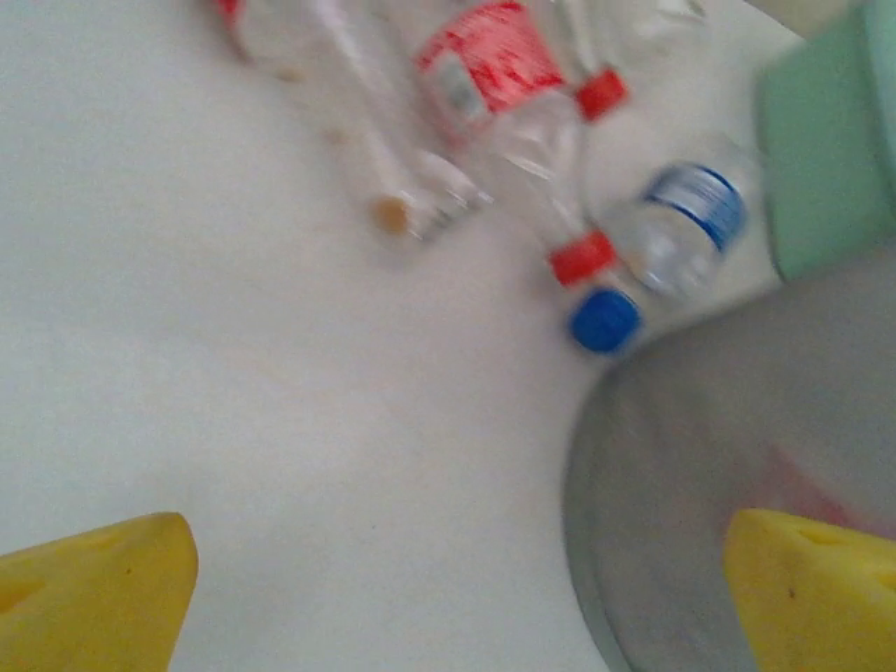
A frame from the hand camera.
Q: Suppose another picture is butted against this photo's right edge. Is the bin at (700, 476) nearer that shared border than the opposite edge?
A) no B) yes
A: B
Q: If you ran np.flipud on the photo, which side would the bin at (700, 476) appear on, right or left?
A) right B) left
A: A
